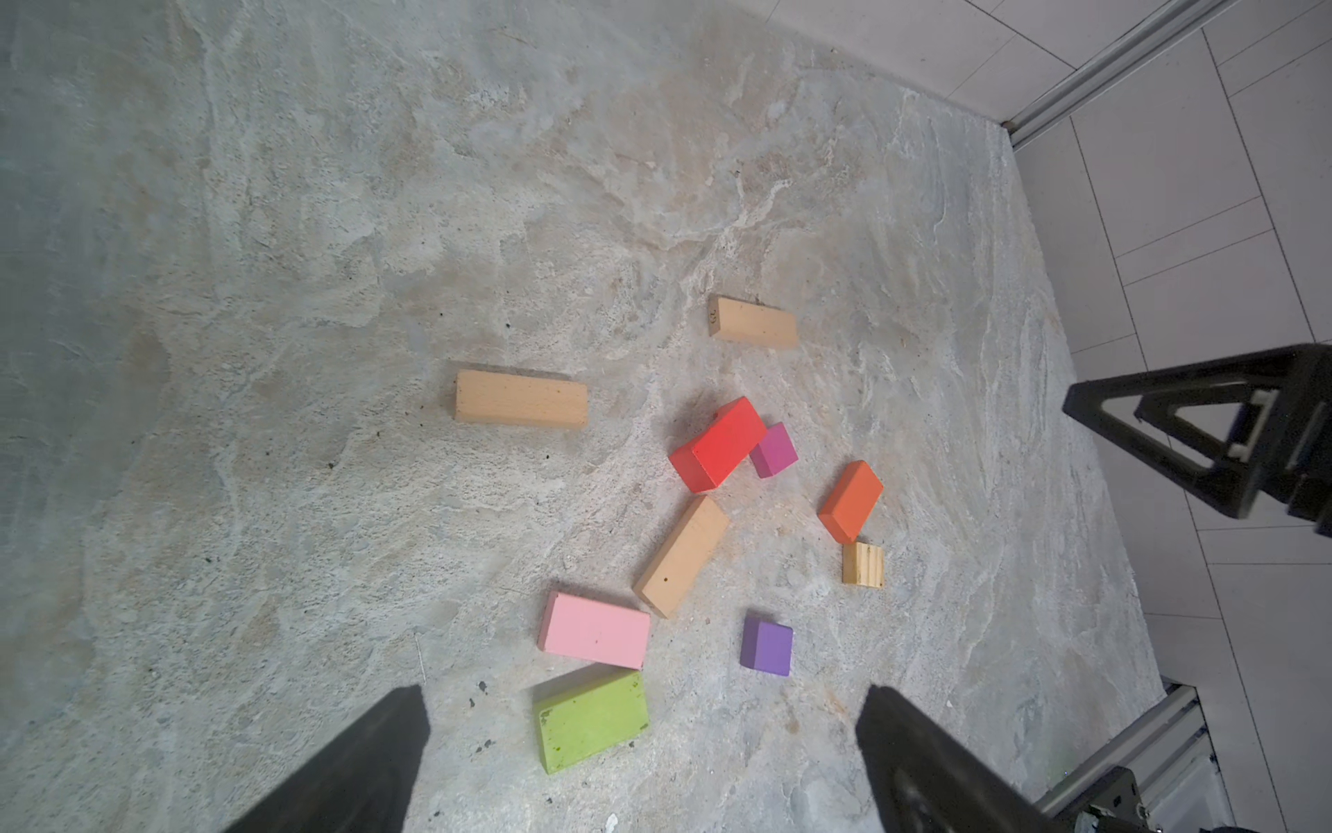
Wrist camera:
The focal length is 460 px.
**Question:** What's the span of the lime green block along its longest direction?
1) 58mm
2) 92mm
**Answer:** 1) 58mm

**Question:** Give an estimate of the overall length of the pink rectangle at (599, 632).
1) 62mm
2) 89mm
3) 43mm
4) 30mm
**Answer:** 1) 62mm

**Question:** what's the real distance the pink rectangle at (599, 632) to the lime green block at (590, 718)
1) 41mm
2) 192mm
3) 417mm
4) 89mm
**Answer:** 1) 41mm

